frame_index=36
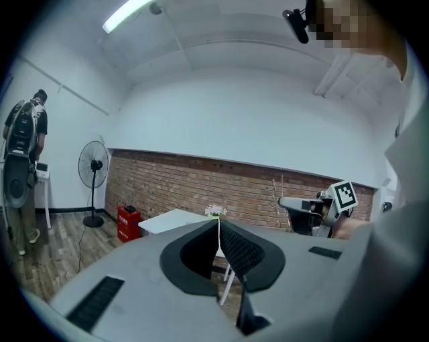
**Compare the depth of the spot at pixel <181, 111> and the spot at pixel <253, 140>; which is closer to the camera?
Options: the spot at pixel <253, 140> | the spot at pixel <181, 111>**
the spot at pixel <253, 140>

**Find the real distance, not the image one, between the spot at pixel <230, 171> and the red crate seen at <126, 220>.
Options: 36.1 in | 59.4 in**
59.4 in

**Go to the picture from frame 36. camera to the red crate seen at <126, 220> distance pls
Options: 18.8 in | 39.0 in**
39.0 in

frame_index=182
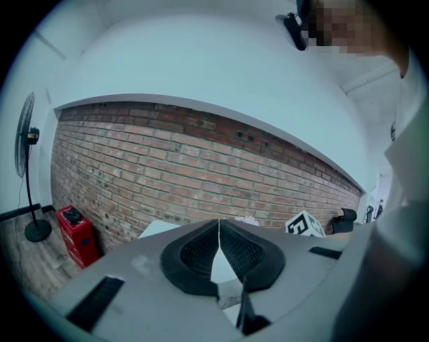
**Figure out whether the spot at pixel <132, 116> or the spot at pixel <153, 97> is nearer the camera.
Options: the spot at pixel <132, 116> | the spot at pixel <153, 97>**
the spot at pixel <153, 97>

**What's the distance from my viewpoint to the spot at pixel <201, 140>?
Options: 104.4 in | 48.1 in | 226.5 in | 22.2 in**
22.2 in

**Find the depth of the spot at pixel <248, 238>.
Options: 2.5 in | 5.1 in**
2.5 in

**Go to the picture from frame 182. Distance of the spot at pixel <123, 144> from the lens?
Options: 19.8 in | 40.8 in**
19.8 in

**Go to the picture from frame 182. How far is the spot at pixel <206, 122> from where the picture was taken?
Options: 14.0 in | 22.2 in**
22.2 in

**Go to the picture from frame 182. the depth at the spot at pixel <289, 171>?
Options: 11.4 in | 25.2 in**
25.2 in

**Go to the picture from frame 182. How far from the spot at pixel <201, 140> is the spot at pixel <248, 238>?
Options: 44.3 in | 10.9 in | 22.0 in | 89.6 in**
22.0 in

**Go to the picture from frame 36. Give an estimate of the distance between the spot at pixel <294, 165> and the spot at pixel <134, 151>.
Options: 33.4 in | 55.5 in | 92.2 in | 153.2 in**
92.2 in

